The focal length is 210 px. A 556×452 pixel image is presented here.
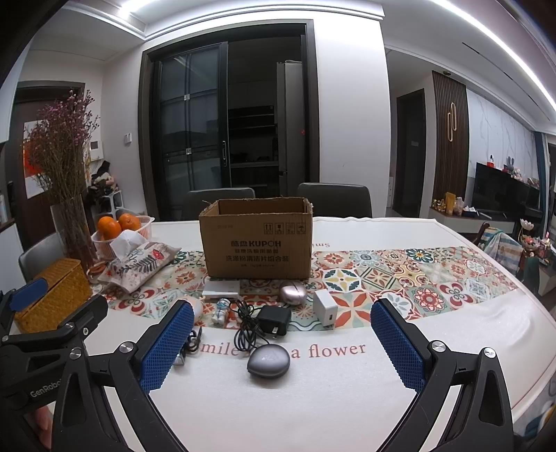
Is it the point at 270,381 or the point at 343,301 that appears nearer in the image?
the point at 270,381

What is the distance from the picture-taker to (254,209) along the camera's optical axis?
54.0cm

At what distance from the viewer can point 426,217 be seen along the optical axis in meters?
2.474

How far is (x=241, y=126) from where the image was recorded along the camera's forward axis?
126.04 inches

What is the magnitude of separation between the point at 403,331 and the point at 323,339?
258 mm

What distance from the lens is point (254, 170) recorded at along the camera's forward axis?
340.7 cm

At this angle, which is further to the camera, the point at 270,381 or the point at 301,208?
the point at 301,208

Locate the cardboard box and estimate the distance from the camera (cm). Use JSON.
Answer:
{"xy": [257, 240], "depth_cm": 42.1}

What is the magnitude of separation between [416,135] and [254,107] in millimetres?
2638

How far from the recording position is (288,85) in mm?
1473

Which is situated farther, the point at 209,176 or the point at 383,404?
the point at 209,176

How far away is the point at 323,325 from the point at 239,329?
13.6 cm

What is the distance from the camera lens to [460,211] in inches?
79.17

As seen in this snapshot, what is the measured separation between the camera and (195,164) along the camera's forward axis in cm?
165.9

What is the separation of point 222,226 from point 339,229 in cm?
45.3

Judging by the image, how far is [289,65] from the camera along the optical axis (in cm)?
138.7

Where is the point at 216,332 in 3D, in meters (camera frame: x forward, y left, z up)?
(0.323, 0.108, -0.155)

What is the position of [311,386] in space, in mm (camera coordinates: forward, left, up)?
(231, -40, -192)

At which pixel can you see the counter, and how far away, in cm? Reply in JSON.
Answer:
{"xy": [313, 400], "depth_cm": 21.1}
